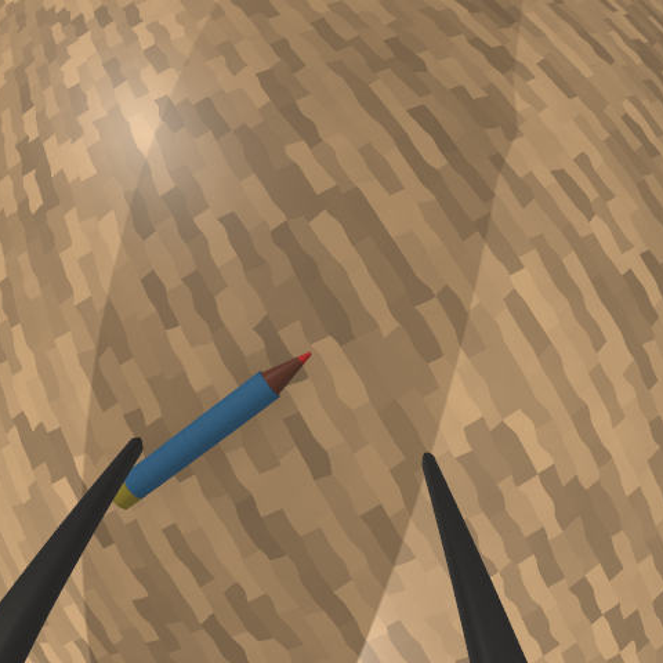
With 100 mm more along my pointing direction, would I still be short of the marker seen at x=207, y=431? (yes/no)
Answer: No.
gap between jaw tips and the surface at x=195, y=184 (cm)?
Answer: Roughly 18.0 cm.
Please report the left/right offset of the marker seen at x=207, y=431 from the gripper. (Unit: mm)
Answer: Left by 44 mm.
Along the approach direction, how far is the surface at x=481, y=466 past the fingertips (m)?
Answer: Roughly 0.073 m.
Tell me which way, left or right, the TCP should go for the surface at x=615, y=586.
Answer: Right.
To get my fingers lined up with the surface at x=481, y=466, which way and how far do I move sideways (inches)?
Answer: Right by 3.5 in.
